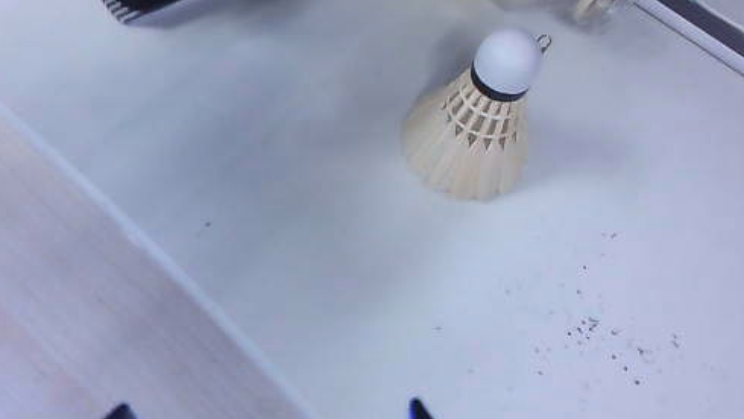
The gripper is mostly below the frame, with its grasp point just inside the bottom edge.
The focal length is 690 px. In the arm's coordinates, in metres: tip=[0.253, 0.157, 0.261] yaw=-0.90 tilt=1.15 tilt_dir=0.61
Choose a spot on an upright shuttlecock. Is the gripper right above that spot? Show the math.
Upright shuttlecock: pixel (471, 134)
Going straight down, the gripper lands: below the image
Gap right in the image: about 0.084 m
Gap up in the image: about 0.154 m
Image right, in the arm's axes = (cos(yaw), sin(yaw)) = (cos(-0.90), sin(-0.90)) = (0.622, -0.783)
Image up, in the arm's axes = (-sin(yaw), cos(yaw)) = (0.783, 0.622)
Move = gap right * image right + gap up * image up = 0.084 * (0.622, -0.783) + 0.154 * (0.783, 0.622) = (0.173, 0.030) m
New position = tip + move = (0.253, 0.157) + (0.173, 0.030) = (0.426, 0.187) m
Length of the move = sqrt(0.173^2 + 0.030^2) = 0.176 m
Lined up (within 0.02 m)? 0.176 >= 0.02, so no
